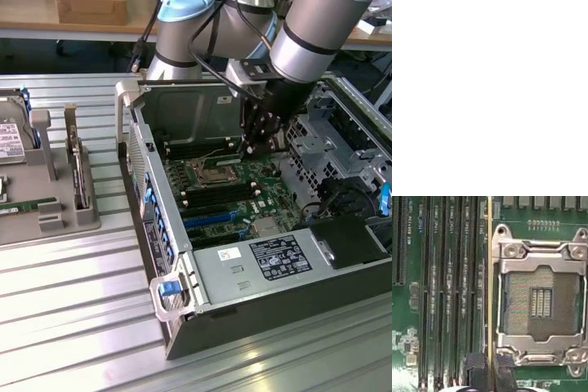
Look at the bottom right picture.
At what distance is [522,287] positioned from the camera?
0.258 meters

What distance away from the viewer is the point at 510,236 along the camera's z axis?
0.253m

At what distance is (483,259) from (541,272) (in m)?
0.040

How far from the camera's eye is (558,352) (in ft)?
0.875

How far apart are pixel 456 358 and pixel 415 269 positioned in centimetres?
6.5

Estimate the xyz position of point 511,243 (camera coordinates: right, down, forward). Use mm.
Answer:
(14, -33, 249)

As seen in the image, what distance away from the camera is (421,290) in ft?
0.812

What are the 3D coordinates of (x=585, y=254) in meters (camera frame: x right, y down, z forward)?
(0.064, -0.027, 0.260)

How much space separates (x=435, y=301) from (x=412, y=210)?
0.061 m

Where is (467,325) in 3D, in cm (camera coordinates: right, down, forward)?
(-1.5, 2.0, 25.5)

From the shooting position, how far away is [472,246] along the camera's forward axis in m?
0.247

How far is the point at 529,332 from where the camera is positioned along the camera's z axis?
26.3 cm

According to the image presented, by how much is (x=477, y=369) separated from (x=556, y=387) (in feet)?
0.480

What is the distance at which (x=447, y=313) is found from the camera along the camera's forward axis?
252 mm

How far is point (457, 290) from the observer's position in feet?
0.821

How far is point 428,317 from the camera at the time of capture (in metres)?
0.250

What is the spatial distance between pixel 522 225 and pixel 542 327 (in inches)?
2.75
